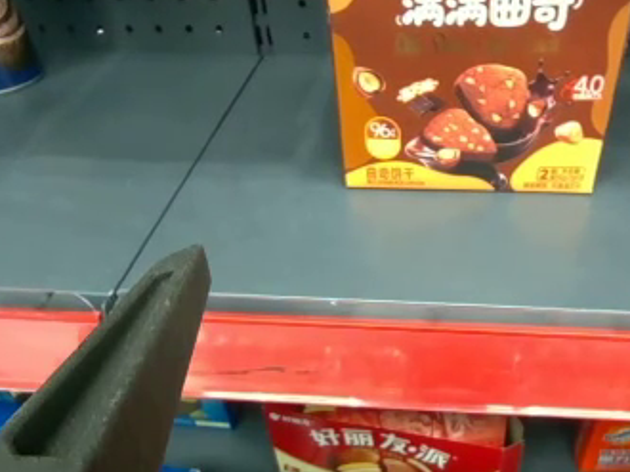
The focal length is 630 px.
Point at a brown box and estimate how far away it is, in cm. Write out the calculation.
Pixel: (480, 29)
Endpoints: (336, 68), (619, 68)
Span in pixels = 619 - 336 = 283 px
Actual span ≈ 13.5 cm
Depth = focal length * actual span / span in pixels = 630 * 13.5 / 283 = 30.1 cm
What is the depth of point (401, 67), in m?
0.301
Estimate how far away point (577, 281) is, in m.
0.288
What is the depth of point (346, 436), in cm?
63.0
